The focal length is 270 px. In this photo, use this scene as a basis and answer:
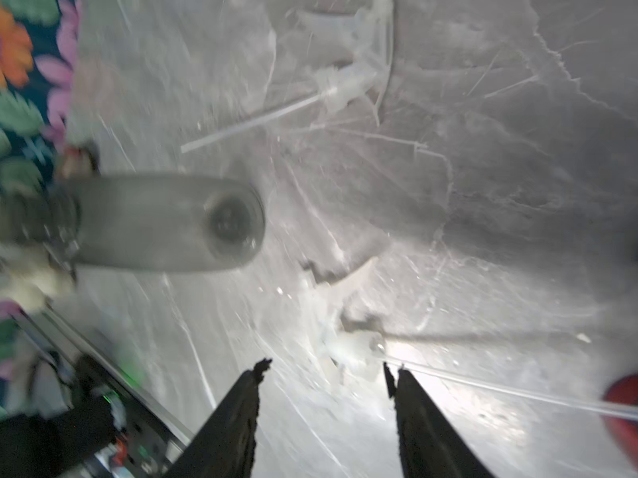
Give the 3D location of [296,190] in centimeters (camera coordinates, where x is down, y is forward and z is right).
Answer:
(-4.1, 23.8, -2.0)

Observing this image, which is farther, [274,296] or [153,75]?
[153,75]

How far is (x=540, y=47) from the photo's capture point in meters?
0.163

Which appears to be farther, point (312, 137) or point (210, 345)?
point (210, 345)

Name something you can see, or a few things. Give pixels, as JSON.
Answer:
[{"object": "clear spray nozzle", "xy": [345, 347]}]

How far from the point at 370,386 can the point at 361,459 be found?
5.6 cm

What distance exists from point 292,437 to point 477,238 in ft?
0.717

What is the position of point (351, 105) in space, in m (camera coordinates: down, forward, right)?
(-0.101, 0.215, 0.026)

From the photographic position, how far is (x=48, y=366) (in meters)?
0.430

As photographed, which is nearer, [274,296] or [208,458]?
[208,458]

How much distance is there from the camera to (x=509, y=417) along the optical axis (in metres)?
0.173

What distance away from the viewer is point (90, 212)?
0.494 ft

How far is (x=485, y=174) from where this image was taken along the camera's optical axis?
0.177m

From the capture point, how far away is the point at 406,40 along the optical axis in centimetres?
19.6

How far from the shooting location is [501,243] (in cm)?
17.4

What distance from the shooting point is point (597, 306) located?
6.08 inches

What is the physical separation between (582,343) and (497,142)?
123 mm

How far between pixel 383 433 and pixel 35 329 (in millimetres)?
582
